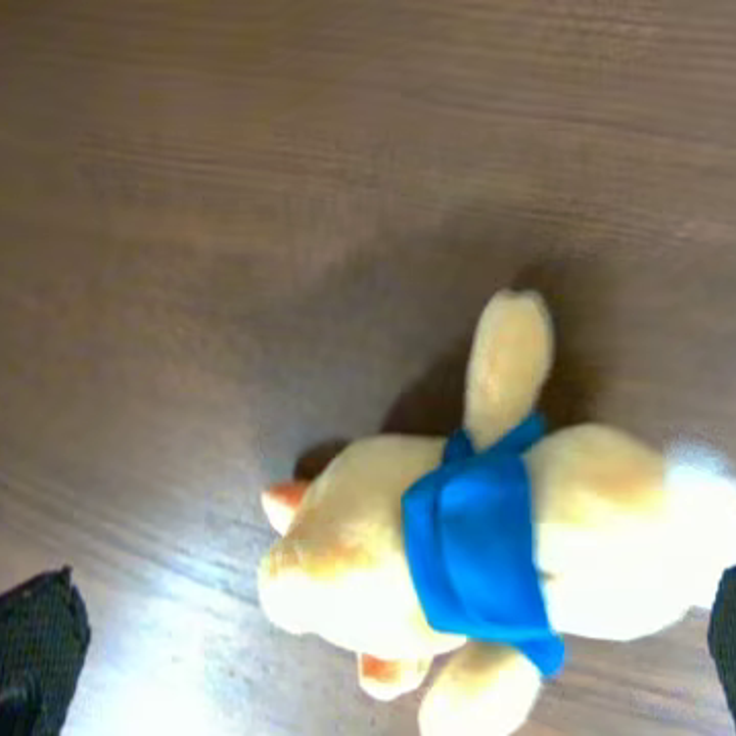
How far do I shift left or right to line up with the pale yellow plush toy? 5.3 cm right
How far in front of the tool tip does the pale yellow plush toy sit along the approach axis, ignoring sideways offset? around 4.6 cm
